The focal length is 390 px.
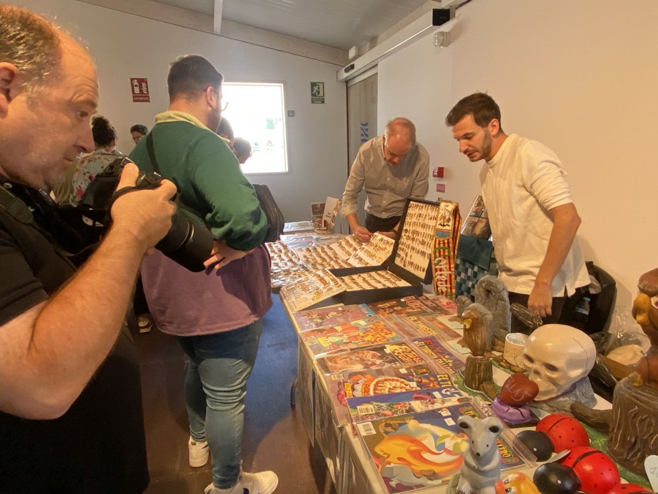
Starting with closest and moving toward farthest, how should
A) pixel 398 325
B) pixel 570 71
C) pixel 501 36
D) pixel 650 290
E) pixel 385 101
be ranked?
pixel 650 290 < pixel 398 325 < pixel 570 71 < pixel 501 36 < pixel 385 101

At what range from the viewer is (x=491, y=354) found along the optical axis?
103cm

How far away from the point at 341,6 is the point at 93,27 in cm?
288

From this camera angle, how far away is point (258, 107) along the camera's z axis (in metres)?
5.06

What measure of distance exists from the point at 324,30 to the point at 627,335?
424 centimetres

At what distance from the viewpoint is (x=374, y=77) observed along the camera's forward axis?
4.41 metres

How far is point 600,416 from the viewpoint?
2.47 feet

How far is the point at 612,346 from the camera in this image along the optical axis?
54.8 inches

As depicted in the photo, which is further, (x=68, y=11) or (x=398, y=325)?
(x=68, y=11)

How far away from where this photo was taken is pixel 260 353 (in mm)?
2669

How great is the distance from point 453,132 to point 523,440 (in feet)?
3.86

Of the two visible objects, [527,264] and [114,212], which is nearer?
[114,212]

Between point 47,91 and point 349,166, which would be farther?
point 349,166

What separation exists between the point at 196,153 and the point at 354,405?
715mm

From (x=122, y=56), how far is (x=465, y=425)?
527 cm

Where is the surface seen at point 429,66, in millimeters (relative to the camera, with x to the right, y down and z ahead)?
(815, -1466, 3125)

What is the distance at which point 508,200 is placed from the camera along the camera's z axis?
142 cm

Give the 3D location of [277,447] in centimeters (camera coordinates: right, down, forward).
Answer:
(-24, 94, 181)

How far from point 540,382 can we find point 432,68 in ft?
9.45

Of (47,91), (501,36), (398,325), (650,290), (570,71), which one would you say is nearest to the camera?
(47,91)

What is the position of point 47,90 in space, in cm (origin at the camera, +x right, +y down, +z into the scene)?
(-39, -22, 54)

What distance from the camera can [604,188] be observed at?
70.2 inches

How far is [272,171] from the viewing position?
17.3 feet
